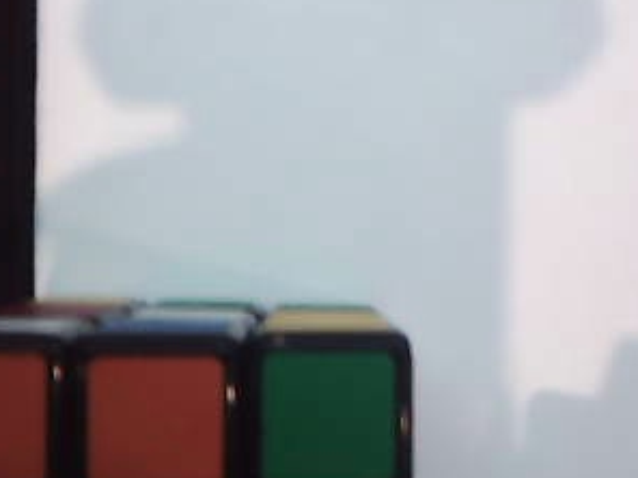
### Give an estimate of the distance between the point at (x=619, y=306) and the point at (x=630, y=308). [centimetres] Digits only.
0.2

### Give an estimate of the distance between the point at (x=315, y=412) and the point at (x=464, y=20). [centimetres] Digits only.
8.6

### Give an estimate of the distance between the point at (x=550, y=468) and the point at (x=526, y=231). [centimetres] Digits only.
4.1

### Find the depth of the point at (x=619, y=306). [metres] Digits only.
0.169

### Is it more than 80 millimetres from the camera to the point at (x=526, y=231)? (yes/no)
Yes.

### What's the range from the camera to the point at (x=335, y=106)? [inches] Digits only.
6.6

